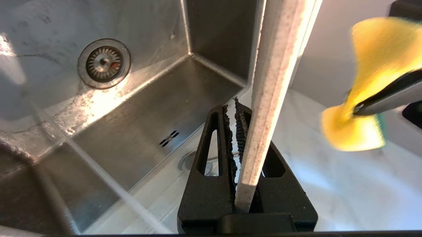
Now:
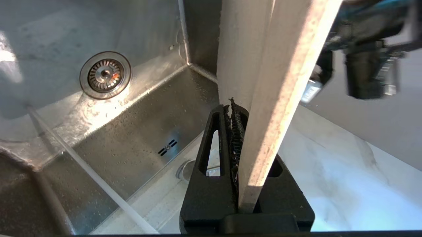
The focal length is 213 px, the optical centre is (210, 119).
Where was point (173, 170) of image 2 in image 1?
[175, 161]
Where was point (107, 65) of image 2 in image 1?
[106, 53]
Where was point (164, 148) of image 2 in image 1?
[165, 139]
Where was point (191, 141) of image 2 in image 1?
[193, 131]
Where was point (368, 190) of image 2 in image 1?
[375, 181]
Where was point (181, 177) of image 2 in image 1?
[184, 168]
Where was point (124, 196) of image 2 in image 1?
[126, 187]
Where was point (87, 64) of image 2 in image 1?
[85, 52]
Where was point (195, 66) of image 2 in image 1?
[196, 56]
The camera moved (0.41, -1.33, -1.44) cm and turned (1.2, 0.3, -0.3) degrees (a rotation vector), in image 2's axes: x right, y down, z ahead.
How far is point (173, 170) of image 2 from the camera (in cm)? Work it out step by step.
In image 1: (175, 161)
Lens distortion: small
With the camera's turn undone = (175, 161) rotated by (-1.2, -0.3, 0.3) degrees = (173, 166)
Shift in y = 166 - 170 = -4 px, too small to triangulate
Depth by eye ≈ 48.0 cm
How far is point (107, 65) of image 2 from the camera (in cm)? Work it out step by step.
In image 1: (106, 53)
Lens distortion: small
With the camera's turn undone = (106, 53) rotated by (-1.2, -0.3, 0.3) degrees = (106, 57)
Shift in y = 57 - 65 = -8 px, too small to triangulate
Depth by eye ≈ 46.5 cm
